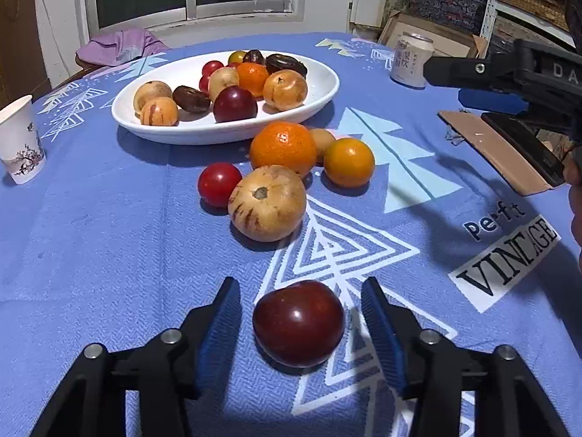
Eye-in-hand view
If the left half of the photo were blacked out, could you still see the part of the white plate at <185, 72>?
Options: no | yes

no

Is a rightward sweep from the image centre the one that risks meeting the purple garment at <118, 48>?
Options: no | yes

no

